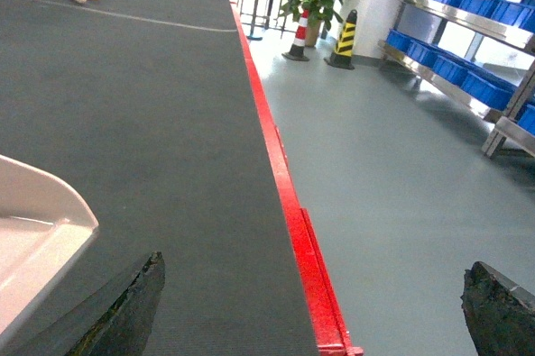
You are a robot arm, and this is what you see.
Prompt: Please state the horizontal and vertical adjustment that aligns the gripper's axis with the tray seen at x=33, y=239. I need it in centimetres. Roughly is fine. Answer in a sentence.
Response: Shift 16 cm to the left and 8 cm down.

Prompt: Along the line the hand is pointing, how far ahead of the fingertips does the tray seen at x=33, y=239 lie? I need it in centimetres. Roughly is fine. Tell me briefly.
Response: About 9 cm along the axis.

